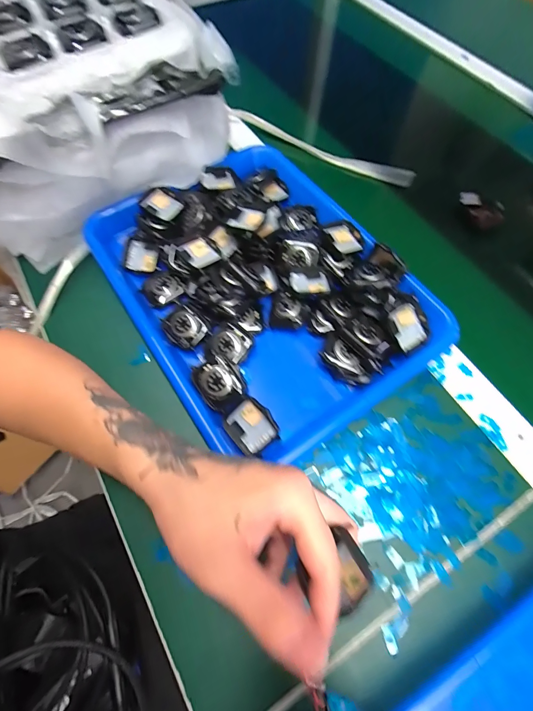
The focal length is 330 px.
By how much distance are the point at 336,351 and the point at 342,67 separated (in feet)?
3.275

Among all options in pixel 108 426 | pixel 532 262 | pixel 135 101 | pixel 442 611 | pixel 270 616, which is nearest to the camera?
pixel 270 616

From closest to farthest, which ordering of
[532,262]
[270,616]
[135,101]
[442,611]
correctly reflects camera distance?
[270,616], [442,611], [135,101], [532,262]

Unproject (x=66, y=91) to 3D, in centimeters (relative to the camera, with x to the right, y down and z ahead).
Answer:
(-16.4, -21.7, 27.4)

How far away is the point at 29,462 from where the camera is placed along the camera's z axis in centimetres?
84.7

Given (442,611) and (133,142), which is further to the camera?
(133,142)

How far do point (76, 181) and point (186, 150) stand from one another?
11.7 centimetres

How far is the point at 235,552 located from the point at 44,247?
0.370m

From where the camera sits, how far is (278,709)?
8.61 inches

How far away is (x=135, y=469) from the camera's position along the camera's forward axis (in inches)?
7.49

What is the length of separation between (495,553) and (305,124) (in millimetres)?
978

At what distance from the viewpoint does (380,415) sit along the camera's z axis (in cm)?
29.9

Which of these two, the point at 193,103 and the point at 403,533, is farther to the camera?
the point at 193,103

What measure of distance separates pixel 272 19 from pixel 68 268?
0.777m

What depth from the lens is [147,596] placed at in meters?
0.246

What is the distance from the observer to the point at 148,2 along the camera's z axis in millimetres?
303

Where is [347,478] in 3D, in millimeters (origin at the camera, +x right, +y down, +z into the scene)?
(68, 104, 281)

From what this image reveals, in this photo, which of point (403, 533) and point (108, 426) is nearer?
point (108, 426)

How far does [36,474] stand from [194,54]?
1.049 m

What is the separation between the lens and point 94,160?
12.20 inches

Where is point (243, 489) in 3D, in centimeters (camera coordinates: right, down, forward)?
(-1.2, 7.1, 17.6)

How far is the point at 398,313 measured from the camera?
30.4 centimetres

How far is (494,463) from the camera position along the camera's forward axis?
0.928 ft
